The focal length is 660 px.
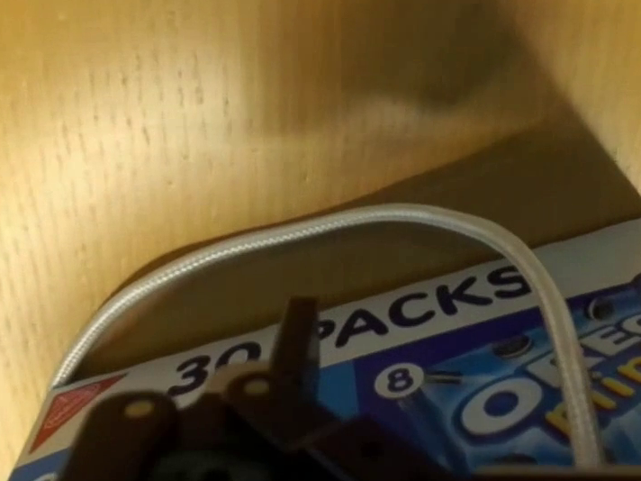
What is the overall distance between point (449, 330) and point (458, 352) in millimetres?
12

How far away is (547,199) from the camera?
0.221 m

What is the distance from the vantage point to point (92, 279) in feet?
0.793

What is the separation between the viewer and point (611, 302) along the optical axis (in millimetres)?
185

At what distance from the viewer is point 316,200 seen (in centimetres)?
22.7

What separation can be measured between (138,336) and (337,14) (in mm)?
133

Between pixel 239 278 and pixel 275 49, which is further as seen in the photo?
pixel 239 278

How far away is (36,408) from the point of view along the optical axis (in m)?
0.268

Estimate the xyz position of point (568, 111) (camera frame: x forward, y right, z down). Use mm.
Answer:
(210, 81, -42)

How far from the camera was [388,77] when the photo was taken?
0.206 metres

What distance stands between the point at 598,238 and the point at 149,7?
16.1cm

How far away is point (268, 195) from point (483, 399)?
0.333ft

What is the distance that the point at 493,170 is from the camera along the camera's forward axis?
218 millimetres

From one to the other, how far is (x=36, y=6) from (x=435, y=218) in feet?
0.437

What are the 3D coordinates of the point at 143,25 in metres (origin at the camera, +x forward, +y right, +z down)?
(0.199, -0.052, -0.063)

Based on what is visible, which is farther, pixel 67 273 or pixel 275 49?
pixel 67 273

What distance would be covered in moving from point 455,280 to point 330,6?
9.6 cm

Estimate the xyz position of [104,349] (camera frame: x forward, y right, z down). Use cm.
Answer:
(24.7, -7.7, 3.9)

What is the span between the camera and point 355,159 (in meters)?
0.220

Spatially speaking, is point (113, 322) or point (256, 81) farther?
point (113, 322)

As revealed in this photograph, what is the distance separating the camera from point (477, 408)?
16.2 cm
